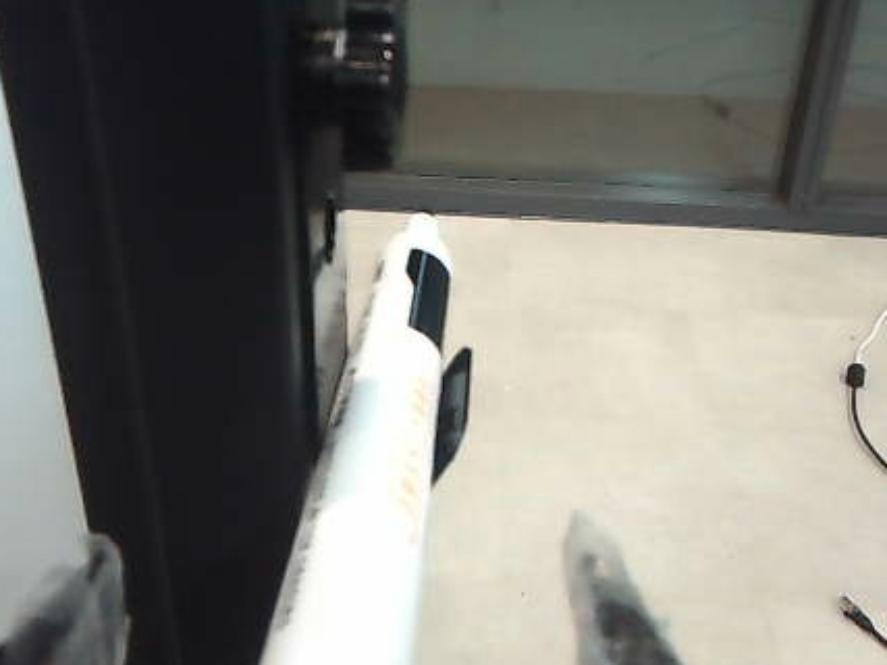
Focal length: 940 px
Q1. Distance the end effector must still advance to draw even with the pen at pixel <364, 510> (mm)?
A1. Estimated 14 mm.

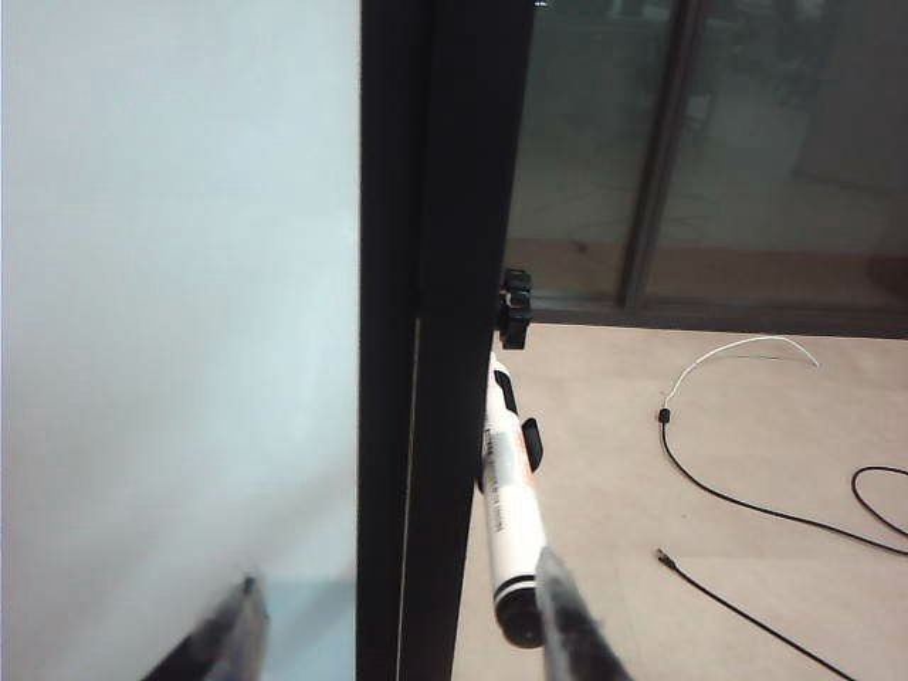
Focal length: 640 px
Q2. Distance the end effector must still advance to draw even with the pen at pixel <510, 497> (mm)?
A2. Estimated 67 mm.

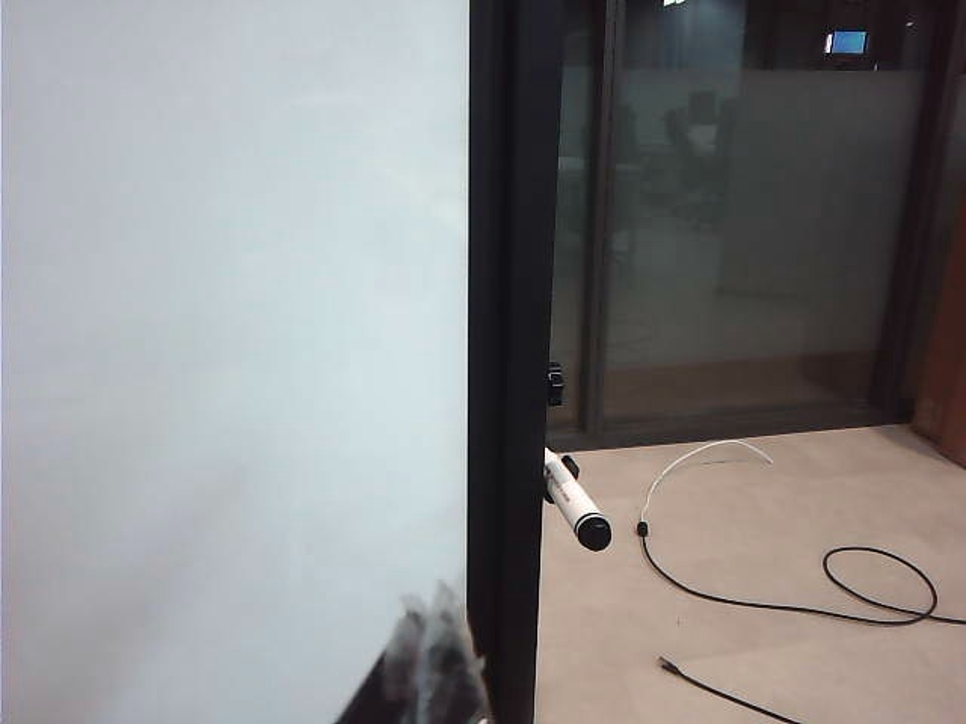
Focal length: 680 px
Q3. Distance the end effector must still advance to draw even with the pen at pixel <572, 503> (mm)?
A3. Estimated 170 mm.

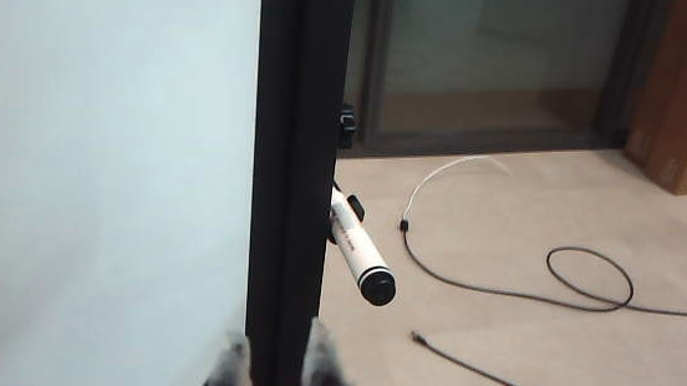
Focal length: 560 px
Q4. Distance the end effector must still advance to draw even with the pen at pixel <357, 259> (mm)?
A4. Estimated 121 mm.

